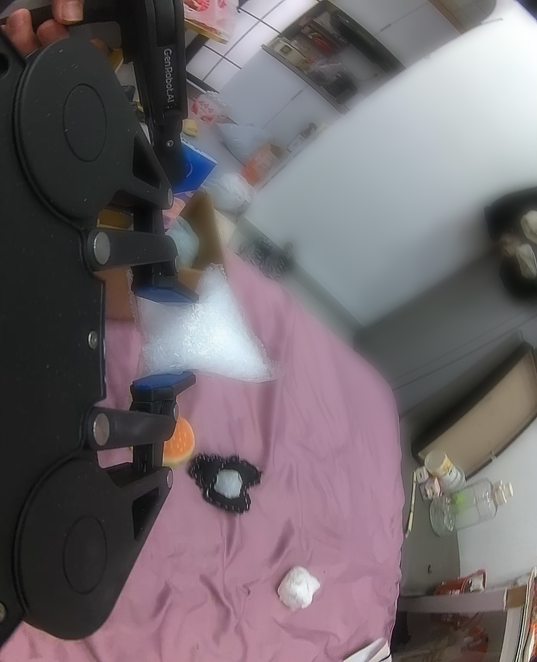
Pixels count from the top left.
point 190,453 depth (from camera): 26 centimeters
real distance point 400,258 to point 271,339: 121 centimeters
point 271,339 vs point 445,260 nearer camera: point 271,339
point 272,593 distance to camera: 25 centimeters
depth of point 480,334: 106 centimeters
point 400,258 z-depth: 138 centimeters
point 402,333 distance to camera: 145 centimeters
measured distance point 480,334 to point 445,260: 46 centimeters
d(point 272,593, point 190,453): 18 centimeters
